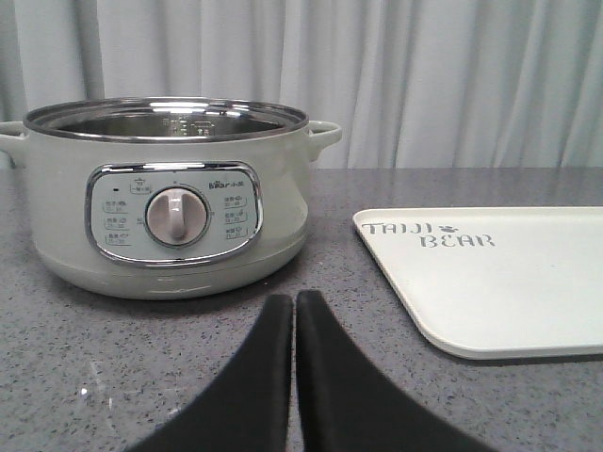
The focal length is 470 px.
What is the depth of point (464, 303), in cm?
37.4
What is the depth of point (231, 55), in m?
0.72
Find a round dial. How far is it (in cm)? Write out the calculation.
Pixel: (176, 212)
Edges: (146, 216), (206, 216)
Span in the image = 206 − 146 = 60 px
Real span ≈ 3.9 cm
Distance = focal length × real span / span in the image = 470 × 3.9 / 60 = 30.6 cm
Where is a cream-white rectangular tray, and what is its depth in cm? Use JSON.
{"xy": [497, 282], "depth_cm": 40.8}
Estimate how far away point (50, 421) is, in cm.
25.6
